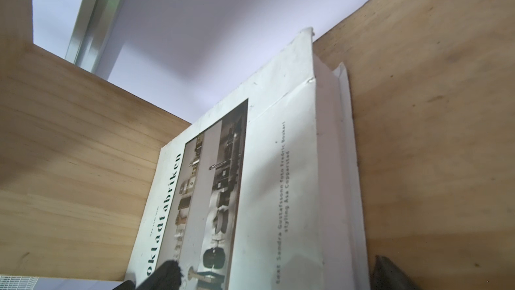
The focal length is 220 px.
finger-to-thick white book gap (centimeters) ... 3.5
